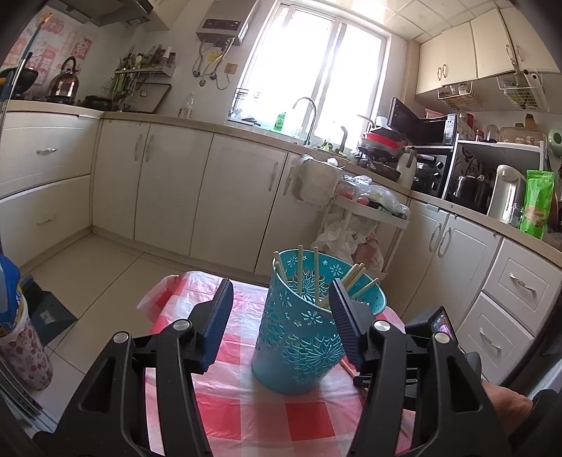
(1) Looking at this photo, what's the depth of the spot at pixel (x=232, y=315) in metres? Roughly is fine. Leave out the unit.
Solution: 0.35
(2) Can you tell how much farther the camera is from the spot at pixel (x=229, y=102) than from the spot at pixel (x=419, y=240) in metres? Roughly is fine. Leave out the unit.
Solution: 0.35
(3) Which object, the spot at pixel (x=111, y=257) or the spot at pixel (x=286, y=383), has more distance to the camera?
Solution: spot at pixel (x=111, y=257)
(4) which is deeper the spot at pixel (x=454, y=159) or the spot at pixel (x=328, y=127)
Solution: spot at pixel (x=328, y=127)
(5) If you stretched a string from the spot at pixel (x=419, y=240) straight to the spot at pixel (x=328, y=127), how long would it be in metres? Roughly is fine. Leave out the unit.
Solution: 1.06
